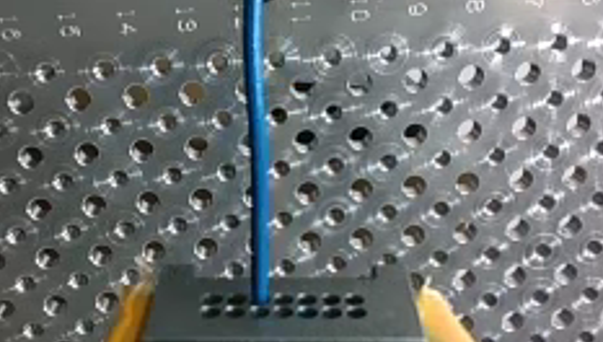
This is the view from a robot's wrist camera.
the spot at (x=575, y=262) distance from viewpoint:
310 millimetres
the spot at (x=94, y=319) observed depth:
301 millimetres
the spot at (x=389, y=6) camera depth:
273 millimetres
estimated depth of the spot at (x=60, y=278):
294 millimetres
